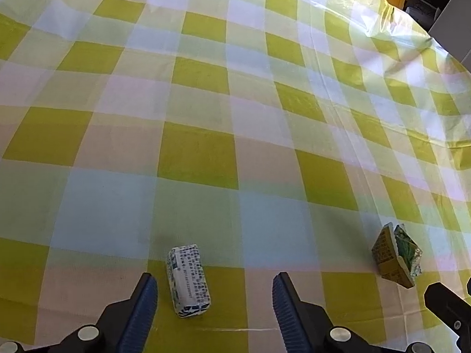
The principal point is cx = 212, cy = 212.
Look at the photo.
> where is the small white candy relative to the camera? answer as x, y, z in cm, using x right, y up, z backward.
(-1.2, -3.9, -13.0)
